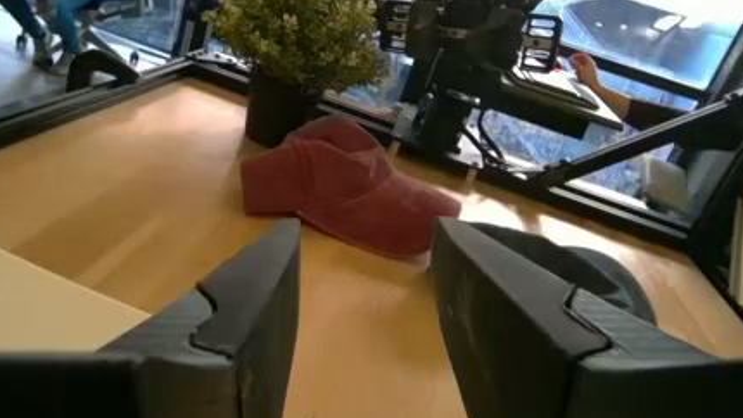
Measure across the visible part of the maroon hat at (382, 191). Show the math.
Real span ≈ 19.1 cm
Edges: (259, 154), (456, 214)
Apparent span = √((456 − 259)² + (214 − 154)²) = 206 px
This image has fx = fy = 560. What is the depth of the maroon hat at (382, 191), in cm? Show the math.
Depth = focal length × real span / apparent span = 560 × 19.1 / 206 = 51.9 cm
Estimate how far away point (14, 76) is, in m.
2.971
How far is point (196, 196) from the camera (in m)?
0.513
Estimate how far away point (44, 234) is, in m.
0.395
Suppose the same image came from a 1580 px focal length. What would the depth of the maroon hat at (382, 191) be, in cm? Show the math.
Depth = focal length × real span / apparent span = 1580 × 19.1 / 206 = 146.5 cm
